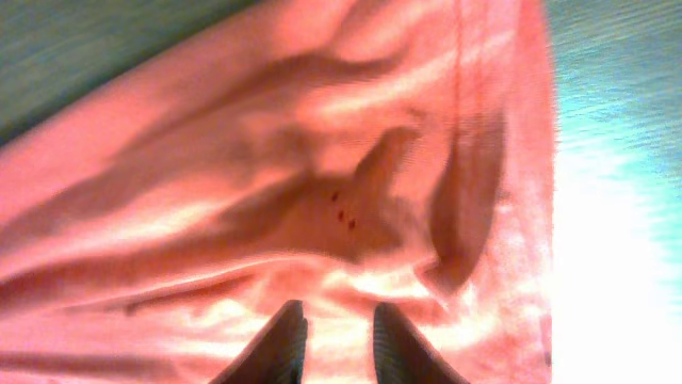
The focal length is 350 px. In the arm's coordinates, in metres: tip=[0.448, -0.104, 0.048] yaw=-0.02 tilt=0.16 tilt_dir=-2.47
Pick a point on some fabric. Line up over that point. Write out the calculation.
Fabric: at (309, 163)
Spot straight below the gripper: (350, 235)
Gap right in the picture ~ -0.015 m
Gap up in the picture ~ 0.025 m
Picture right, in the arm's axes = (cos(yaw), sin(yaw)) = (cos(-0.02), sin(-0.02)) = (1.000, -0.020)
Picture up, in the arm's axes = (-sin(yaw), cos(yaw)) = (0.020, 1.000)
Move = gap right * picture right + gap up * picture up = -0.015 * (1.000, -0.020) + 0.025 * (0.020, 1.000) = (-0.014, 0.025) m
Target = tip + move = (0.448, -0.104) + (-0.014, 0.025) = (0.434, -0.079) m
Distance to move = sqrt((-0.014)**2 + 0.025**2) = 0.029 m
Lined up before moving (within 0.02 m)? 0.029 >= 0.02, so no
